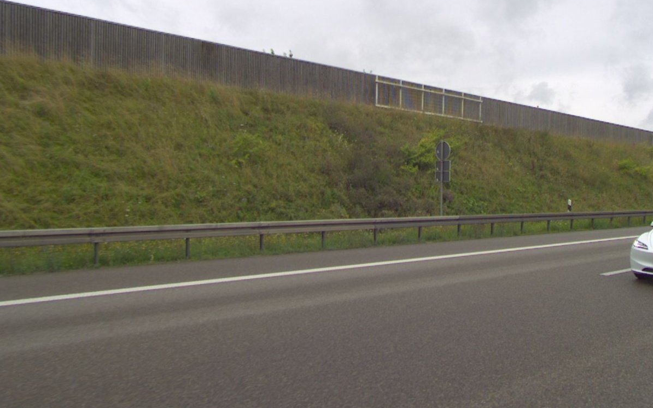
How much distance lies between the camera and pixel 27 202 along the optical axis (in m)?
14.9

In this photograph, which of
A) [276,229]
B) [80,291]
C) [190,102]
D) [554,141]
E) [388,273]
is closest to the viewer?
[80,291]

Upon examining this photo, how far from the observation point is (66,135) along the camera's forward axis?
1793 cm

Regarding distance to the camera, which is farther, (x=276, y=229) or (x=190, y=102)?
(x=190, y=102)

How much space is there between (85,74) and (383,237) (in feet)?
42.8

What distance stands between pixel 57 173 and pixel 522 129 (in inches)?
1264

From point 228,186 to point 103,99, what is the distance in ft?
20.0

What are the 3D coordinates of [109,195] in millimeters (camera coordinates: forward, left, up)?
(16404, 6371, 255)

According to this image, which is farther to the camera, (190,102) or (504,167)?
(504,167)

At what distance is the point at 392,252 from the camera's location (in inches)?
532

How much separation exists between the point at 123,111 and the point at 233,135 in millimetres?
4128

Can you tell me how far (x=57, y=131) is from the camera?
17959 millimetres

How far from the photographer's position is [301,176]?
2139 cm

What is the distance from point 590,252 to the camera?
13.5 metres

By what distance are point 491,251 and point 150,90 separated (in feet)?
50.4

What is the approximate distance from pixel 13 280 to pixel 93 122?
10.6m

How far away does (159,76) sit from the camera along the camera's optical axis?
23.7 m

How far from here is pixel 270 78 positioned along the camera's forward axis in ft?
93.3

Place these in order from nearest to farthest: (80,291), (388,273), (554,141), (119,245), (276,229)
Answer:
(80,291), (388,273), (119,245), (276,229), (554,141)

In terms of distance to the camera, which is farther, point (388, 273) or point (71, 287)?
point (388, 273)

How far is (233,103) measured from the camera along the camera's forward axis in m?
24.3

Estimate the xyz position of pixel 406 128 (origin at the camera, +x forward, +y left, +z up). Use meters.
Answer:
(29.86, -4.45, 4.06)

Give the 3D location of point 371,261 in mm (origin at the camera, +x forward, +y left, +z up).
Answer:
(11767, -975, -1202)
